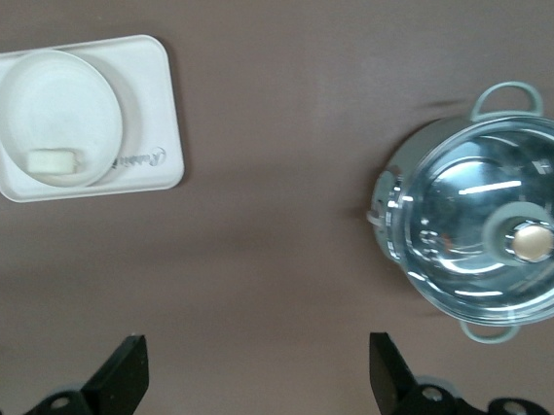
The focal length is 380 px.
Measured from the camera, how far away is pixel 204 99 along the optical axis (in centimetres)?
54.6

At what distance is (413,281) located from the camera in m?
0.435

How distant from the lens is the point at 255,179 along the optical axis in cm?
56.4

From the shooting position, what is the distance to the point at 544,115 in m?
0.500

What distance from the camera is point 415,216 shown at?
0.457 meters

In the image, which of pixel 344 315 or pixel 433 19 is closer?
pixel 433 19

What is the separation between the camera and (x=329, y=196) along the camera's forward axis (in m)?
0.557

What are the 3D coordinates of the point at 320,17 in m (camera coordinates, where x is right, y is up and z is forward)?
(0.059, 0.259, 0.505)

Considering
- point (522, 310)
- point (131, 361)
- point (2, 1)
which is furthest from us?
point (2, 1)

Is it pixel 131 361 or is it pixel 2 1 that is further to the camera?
pixel 2 1

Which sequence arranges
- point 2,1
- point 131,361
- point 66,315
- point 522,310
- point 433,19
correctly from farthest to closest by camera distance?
point 66,315, point 2,1, point 433,19, point 522,310, point 131,361

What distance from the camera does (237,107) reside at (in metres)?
0.544

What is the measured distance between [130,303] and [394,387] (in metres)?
0.596

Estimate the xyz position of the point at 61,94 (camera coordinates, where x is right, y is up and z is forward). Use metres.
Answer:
(-0.322, 0.169, 0.563)

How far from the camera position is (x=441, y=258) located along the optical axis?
0.497m

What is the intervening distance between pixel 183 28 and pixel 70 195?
0.313m

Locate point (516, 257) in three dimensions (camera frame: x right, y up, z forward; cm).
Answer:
(23.6, -4.9, 36.5)

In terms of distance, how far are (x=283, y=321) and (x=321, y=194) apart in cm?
21.6

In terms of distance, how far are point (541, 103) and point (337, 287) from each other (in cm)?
38.5

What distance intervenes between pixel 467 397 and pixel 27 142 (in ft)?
2.651

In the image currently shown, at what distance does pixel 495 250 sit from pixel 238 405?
0.499 meters

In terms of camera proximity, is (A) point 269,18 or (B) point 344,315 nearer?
(A) point 269,18

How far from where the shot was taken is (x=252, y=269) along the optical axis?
0.596 meters
